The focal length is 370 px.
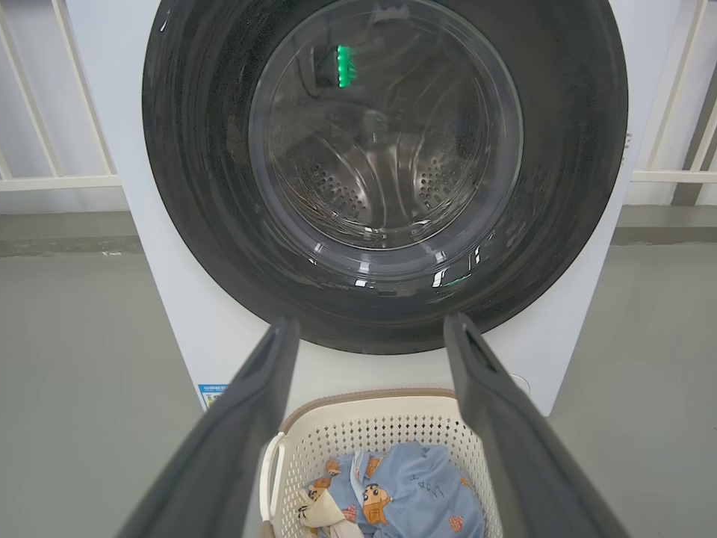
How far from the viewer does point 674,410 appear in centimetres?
61.8

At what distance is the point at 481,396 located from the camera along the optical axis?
0.262 ft

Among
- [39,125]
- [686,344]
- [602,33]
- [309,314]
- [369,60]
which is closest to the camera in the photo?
[602,33]

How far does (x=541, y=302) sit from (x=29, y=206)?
1.581 metres

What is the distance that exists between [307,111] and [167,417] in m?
0.583

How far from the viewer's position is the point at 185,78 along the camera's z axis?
33.8cm

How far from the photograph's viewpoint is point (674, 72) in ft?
3.429

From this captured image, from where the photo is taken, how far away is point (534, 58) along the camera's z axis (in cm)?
32.1

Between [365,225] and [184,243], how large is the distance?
0.715ft

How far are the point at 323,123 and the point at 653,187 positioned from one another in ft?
4.826

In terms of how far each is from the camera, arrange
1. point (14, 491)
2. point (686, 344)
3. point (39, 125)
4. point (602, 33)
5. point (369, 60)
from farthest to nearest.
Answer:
1. point (39, 125)
2. point (686, 344)
3. point (14, 491)
4. point (369, 60)
5. point (602, 33)

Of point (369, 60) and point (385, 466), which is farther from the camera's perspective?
point (385, 466)

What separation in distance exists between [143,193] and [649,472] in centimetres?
80.0

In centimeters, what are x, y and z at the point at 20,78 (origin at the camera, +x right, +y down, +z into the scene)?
(-88.8, -50.1, 95.5)

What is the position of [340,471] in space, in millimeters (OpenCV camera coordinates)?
(-23, 279, 510)

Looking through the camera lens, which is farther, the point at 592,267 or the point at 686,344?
the point at 686,344

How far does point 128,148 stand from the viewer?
389 mm

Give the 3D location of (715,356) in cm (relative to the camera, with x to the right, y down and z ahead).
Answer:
(77.5, 19.2, 72.5)

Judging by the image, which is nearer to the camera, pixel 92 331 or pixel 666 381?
pixel 666 381

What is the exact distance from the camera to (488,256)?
0.426 meters

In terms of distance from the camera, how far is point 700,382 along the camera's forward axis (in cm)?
66.6

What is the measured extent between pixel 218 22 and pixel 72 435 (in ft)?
2.300

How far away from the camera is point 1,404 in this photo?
2.311 feet
